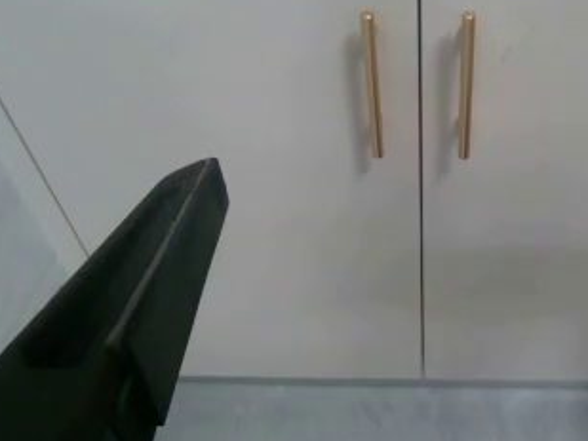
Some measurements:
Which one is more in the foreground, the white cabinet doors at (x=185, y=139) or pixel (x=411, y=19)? pixel (x=411, y=19)
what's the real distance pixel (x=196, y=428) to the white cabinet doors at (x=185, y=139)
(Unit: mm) roughly 580 mm
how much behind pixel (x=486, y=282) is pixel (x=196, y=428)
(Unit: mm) roughly 308 mm
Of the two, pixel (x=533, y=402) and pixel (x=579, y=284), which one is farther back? pixel (x=533, y=402)
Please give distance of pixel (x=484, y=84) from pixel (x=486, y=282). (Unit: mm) roughly 295 mm
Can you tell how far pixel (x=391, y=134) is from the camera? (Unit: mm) roughly 595 mm
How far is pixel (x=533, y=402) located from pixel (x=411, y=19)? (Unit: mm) roughly 715 mm
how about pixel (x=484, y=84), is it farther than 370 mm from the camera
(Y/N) Y
